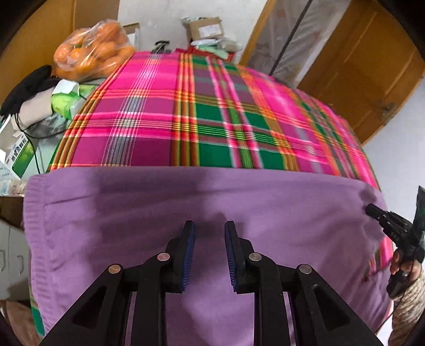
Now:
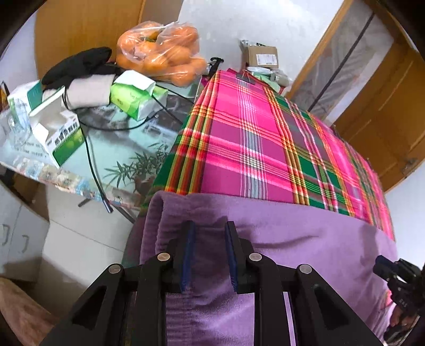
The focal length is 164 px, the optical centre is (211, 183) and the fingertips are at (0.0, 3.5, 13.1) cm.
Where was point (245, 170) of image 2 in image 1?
[114, 132]
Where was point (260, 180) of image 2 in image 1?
[128, 137]
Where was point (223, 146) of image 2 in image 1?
[101, 118]
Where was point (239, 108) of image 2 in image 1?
[135, 80]
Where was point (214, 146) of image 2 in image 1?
[93, 120]
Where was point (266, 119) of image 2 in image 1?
[164, 80]
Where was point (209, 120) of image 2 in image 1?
[97, 101]
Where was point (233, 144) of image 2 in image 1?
[111, 113]
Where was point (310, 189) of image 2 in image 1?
[205, 133]
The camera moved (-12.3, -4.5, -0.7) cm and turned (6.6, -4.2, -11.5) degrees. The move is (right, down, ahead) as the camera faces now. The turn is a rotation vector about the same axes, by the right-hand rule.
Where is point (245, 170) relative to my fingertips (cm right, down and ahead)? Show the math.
Match in image 1: (114, 132)
Lens distortion: too large to triangulate
Estimated depth ~ 17.9 cm
Right of the camera = (x - centre x) * depth / focal length = (245 - 211) * 17.9 / 164 = 3.7 cm
Down from the camera = (y - centre y) * depth / focal length = (170 - 183) * 17.9 / 164 = -1.4 cm
From the fingertips = (right, down, depth) - fingertips = (3.7, -1.4, 17.9) - (0.0, 3.5, 13.1) = (3.7, -4.9, 4.8) cm
Is that point where the fingertips would close? no
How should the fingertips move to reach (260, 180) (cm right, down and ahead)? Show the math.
Match in image 1: (128, 137)
Lens distortion: too large to triangulate
Estimated depth ~ 17.8 cm
Right of the camera ~ 5.5 cm
Down from the camera ~ -0.3 cm
From the fingertips = (right, down, depth) - fingertips = (5.5, -0.3, 17.8) - (0.0, 3.5, 13.1) = (5.5, -3.8, 4.7) cm
Is that point where the fingertips would close? no
